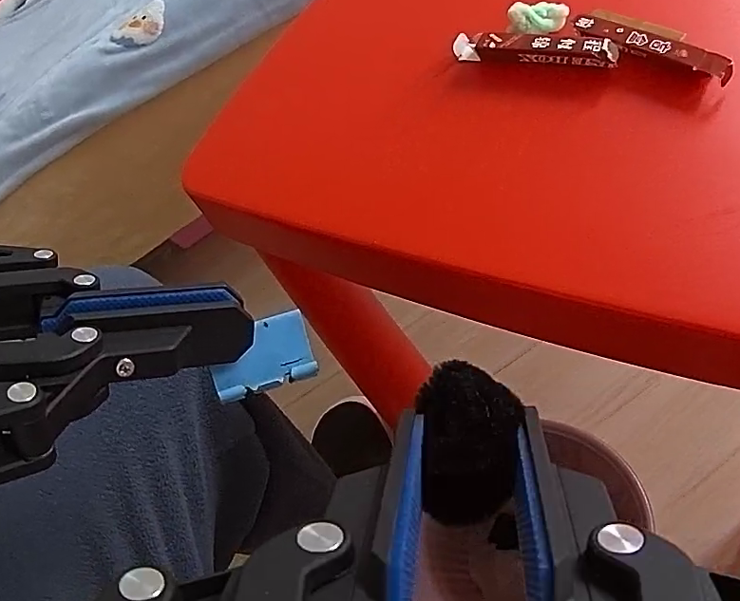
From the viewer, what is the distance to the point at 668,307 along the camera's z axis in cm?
20.3

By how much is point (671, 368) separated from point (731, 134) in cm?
11.7

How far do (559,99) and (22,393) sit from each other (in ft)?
0.887

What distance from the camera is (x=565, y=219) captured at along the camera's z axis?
0.240 m

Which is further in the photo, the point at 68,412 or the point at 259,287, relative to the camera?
the point at 259,287

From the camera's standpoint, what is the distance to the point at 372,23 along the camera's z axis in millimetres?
377

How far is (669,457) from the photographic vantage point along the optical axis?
1.936 ft

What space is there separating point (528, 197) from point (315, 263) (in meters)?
0.124

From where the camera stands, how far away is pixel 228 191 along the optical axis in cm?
33.4

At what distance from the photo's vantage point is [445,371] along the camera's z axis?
0.395 ft

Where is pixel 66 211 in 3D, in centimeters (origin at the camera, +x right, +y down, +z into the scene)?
(-44.2, -12.2, 75.7)

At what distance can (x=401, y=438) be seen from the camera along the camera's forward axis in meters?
0.108

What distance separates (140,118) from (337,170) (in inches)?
20.78

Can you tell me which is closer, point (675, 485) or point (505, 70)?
point (505, 70)

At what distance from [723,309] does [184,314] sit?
0.615 ft

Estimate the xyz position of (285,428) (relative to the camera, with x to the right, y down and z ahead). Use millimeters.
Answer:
(-56, 83, 374)

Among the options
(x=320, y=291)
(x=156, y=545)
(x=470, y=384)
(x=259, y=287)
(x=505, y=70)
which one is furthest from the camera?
(x=259, y=287)

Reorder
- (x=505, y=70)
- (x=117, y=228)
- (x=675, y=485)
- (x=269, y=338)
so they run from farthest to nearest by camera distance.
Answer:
(x=117, y=228)
(x=675, y=485)
(x=505, y=70)
(x=269, y=338)

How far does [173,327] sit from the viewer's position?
15.1 centimetres

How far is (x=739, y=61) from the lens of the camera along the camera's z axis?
24.9 centimetres

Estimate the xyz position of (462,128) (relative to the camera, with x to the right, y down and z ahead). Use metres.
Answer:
(0.046, -0.089, 0.291)

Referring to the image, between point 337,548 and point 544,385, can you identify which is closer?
point 337,548

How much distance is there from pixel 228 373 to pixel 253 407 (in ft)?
0.609
